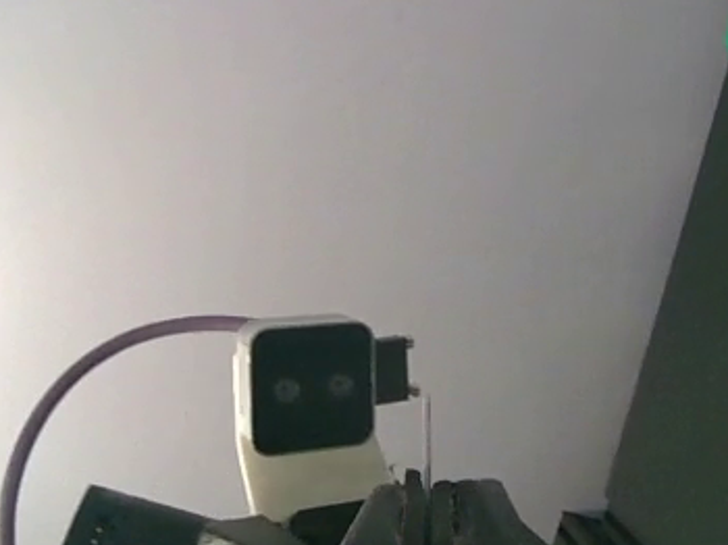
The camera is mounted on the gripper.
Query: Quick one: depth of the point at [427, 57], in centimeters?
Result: Estimated at 70.3 cm.
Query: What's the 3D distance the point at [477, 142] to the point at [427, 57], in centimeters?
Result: Close to 8.6 cm.
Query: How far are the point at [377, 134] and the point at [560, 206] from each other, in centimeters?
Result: Somewhere around 17.6 cm.
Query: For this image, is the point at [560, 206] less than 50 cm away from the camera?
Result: No.
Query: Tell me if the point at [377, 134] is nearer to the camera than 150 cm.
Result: Yes.
